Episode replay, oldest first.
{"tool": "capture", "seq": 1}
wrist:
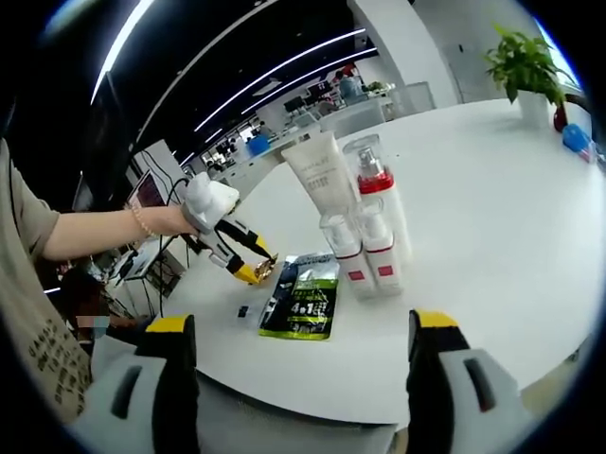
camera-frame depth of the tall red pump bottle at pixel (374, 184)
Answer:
7 inches
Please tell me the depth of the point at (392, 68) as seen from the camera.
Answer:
69 inches
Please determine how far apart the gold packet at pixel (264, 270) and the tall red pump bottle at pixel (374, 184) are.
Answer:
10 inches
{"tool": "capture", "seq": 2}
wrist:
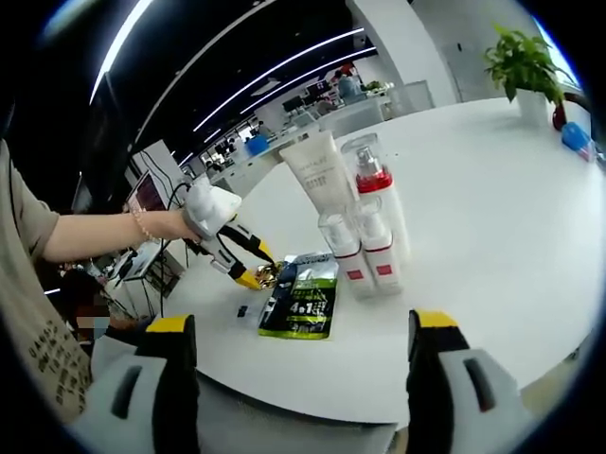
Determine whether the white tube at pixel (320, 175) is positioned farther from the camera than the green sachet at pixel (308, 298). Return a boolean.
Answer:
False
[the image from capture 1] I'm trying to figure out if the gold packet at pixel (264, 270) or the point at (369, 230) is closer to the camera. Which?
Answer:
The point at (369, 230)
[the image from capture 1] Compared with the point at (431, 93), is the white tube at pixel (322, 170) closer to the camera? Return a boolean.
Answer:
True
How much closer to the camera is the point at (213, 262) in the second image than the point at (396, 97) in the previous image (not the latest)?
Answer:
47 inches
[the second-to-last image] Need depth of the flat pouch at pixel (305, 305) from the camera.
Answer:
10 inches
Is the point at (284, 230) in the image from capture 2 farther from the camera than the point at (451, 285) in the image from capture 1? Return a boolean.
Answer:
True
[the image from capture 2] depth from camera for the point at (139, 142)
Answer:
114 inches
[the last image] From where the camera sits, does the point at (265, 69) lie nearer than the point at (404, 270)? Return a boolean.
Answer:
False
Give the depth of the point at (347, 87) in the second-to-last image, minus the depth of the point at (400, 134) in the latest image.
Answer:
96 inches
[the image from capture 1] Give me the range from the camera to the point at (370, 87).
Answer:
147 inches
